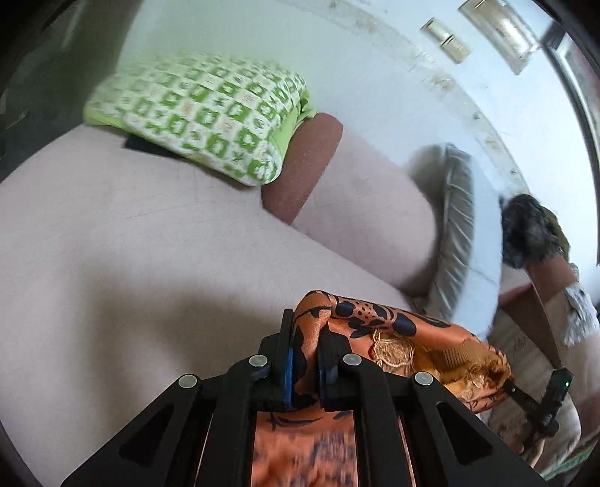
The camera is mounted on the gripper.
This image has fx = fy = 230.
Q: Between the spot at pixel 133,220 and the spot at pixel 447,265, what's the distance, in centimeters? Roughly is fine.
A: 66 cm
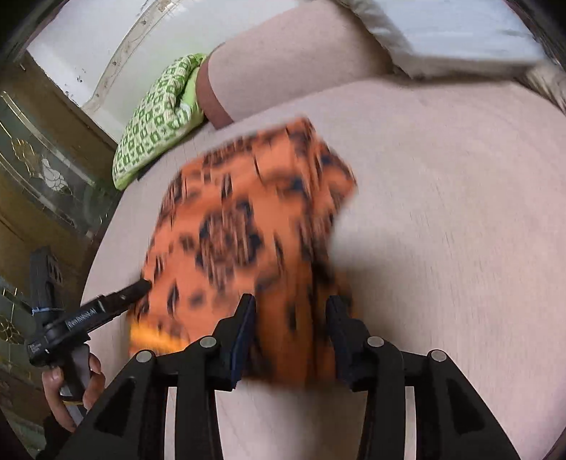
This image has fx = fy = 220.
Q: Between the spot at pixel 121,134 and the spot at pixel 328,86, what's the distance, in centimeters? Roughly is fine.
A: 135 cm
